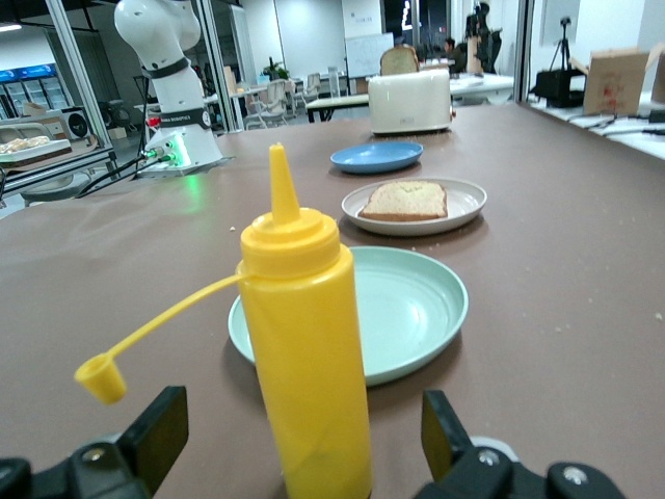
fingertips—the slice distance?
~43.8 cm
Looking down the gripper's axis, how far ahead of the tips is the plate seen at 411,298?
~19.7 cm
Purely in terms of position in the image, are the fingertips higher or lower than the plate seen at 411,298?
lower
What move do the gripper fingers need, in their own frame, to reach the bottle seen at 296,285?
left by 0.3 cm, up by 5.0 cm and back by 1.9 cm
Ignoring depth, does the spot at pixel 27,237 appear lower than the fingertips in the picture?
no
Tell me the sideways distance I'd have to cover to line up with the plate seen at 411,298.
right by 8.2 cm
